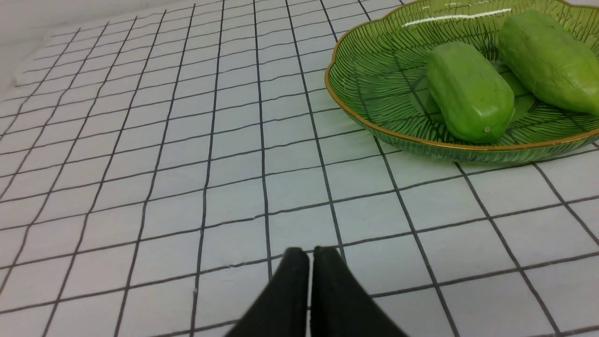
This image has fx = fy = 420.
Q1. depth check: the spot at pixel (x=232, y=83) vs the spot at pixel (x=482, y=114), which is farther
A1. the spot at pixel (x=232, y=83)

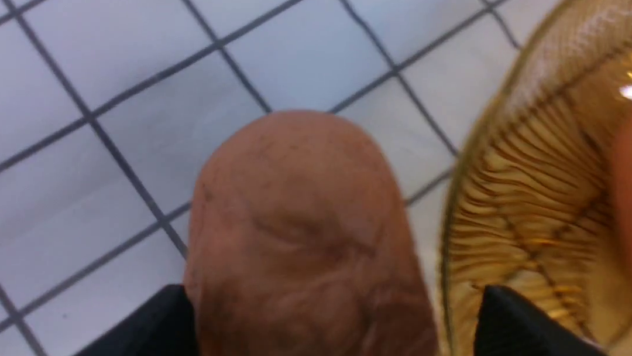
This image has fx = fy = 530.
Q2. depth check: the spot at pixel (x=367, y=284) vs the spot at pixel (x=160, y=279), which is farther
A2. the spot at pixel (x=160, y=279)

